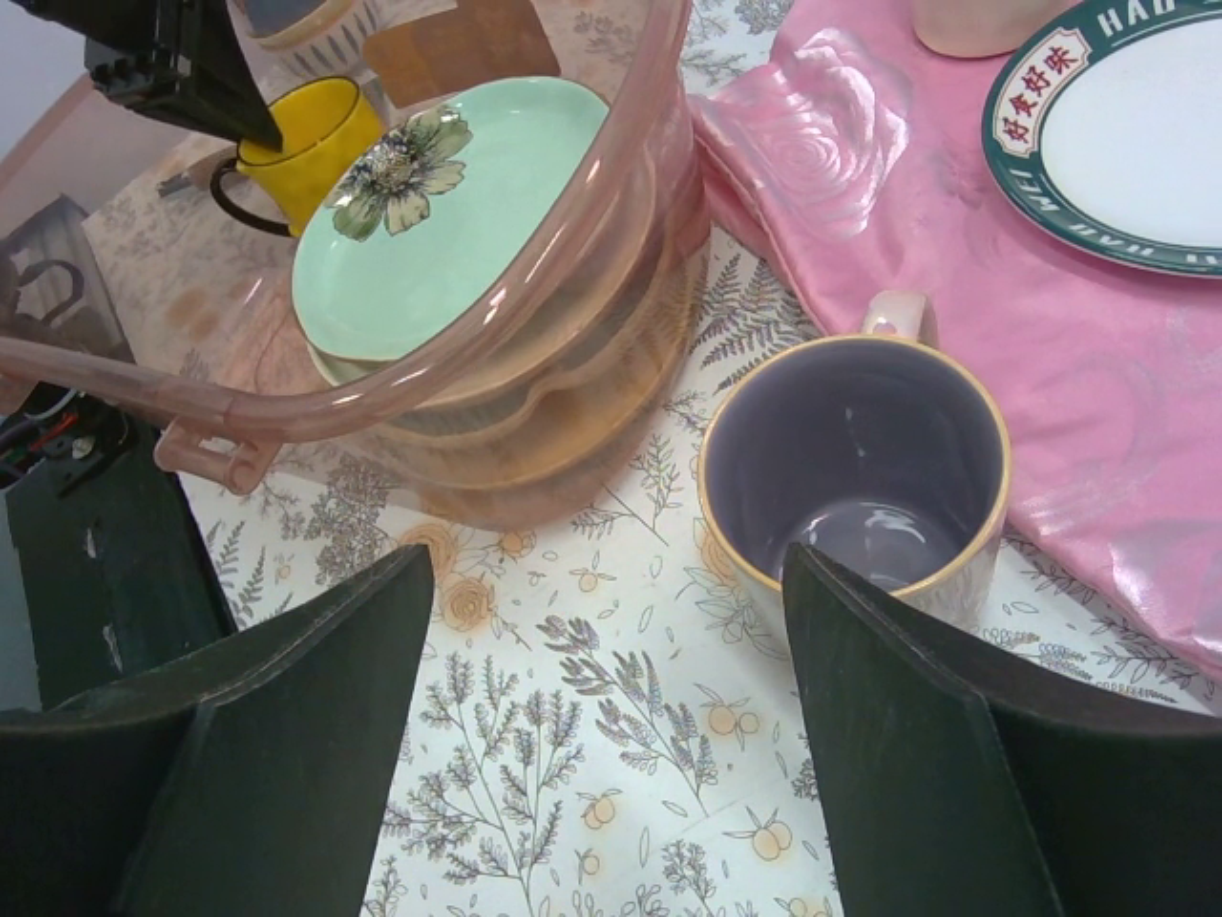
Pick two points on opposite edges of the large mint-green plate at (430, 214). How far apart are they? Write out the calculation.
Physical size ≈ 19.6 cm
Edges: (309, 337), (566, 81)
Size in pixels = √((566 - 309)² + (337 - 81)²) = 363 px
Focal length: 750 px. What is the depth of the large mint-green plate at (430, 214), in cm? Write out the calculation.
Distance from the camera = focal length × physical size / size in pixels = 750 × 19.6 / 363 = 40.5 cm
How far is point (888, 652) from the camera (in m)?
0.09
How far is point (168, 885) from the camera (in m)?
0.07
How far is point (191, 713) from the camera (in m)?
0.07
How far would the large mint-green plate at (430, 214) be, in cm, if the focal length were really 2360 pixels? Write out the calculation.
Distance from the camera = focal length × physical size / size in pixels = 2360 × 19.6 / 363 = 127.4 cm
